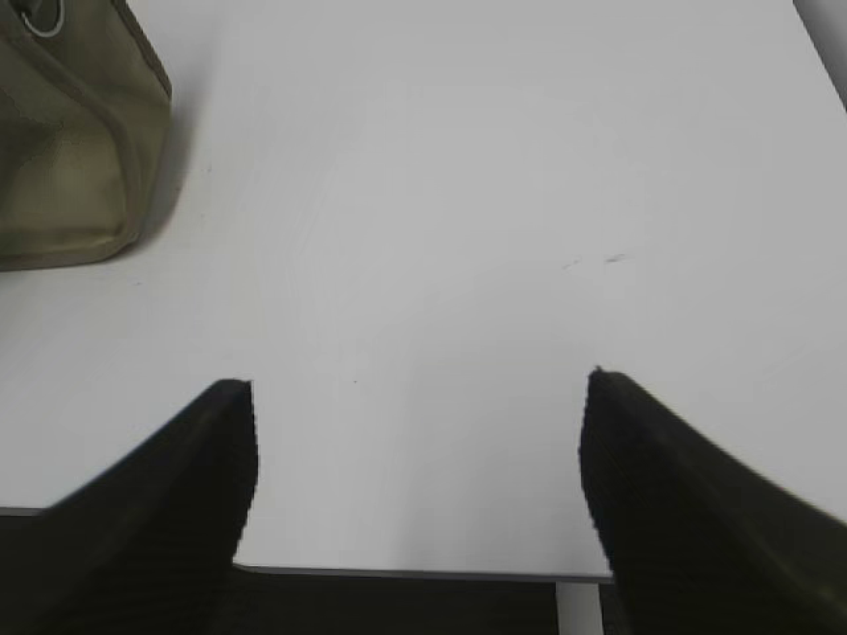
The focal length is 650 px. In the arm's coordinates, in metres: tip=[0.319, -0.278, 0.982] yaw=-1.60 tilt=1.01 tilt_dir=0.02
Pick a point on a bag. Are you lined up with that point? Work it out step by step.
Bag: at (68, 146)
Spot straight below the gripper: (449, 607)
Error right in the image ≈ -0.210 m
Error up in the image ≈ 0.239 m
Image right, in the arm's axes = (cos(yaw), sin(yaw)) = (cos(-1.60), sin(-1.60)) = (-0.029, -1.000)
Image up, in the arm's axes = (-sin(yaw), cos(yaw)) = (1.000, -0.029)
Move = error right × image right + error up × image up = -0.210 × (-0.029, -1.000) + 0.239 × (1.000, -0.029) = (0.245, 0.203) m
New position = tip + move = (0.319, -0.278) + (0.245, 0.203) = (0.564, -0.075) m
Distance to move = √(0.245² + 0.203²) = 0.318 m
Lined up (within 0.02 m)? 0.318 ≥ 0.02, so no
